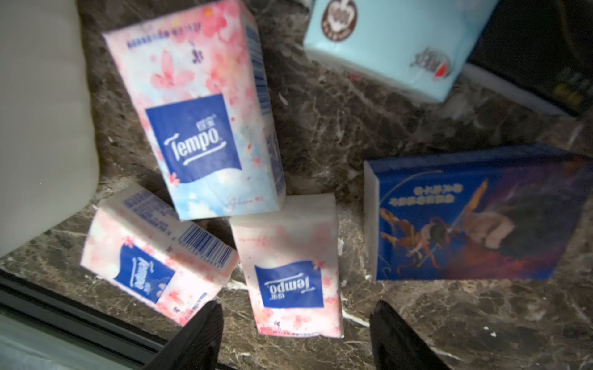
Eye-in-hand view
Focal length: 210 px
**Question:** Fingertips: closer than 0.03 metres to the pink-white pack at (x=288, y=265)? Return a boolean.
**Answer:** true

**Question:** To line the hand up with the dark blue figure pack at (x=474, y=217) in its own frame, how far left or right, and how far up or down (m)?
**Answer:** right 0.072 metres, up 0.041 metres

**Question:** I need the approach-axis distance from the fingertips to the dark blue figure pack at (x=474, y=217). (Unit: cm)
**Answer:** 0.7 centimetres

